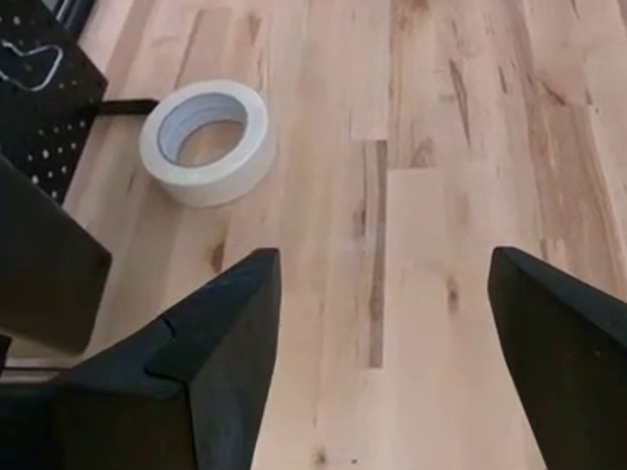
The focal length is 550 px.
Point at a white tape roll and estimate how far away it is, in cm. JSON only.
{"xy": [213, 101], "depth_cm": 50.3}
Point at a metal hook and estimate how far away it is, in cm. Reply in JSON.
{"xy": [7, 44], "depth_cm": 41.8}
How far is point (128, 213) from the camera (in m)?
0.481
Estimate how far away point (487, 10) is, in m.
0.549
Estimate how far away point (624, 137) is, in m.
0.448
